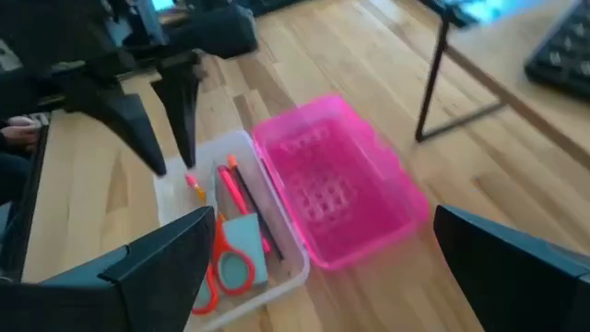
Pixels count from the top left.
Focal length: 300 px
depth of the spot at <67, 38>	171 mm.
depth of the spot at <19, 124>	530 mm.
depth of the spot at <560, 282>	60 mm.
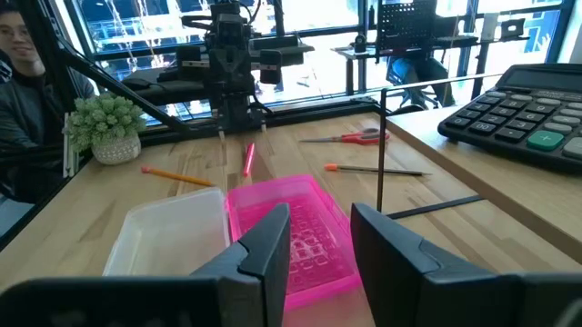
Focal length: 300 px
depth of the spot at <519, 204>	182 mm.
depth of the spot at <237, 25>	549 mm.
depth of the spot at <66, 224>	456 mm.
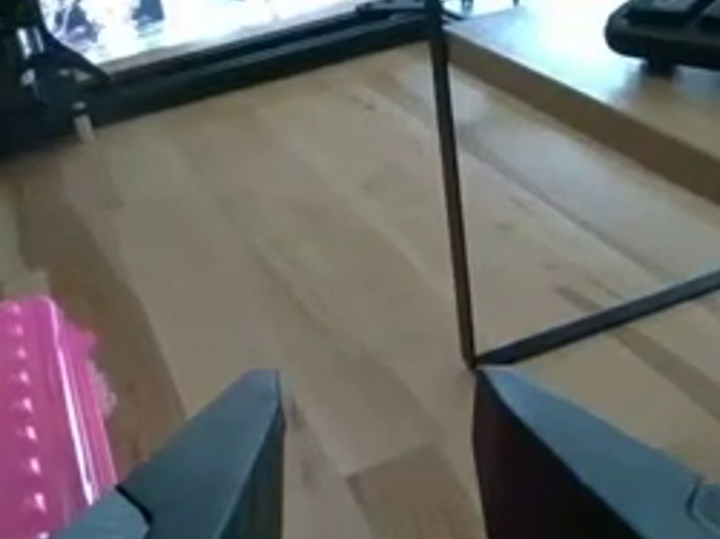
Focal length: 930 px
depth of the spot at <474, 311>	435 mm.
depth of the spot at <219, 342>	437 mm.
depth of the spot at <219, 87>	770 mm.
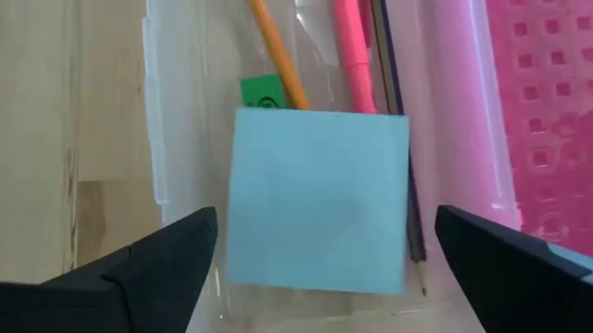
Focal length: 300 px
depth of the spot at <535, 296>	67 mm.
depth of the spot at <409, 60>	150 mm.
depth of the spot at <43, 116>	146 mm.
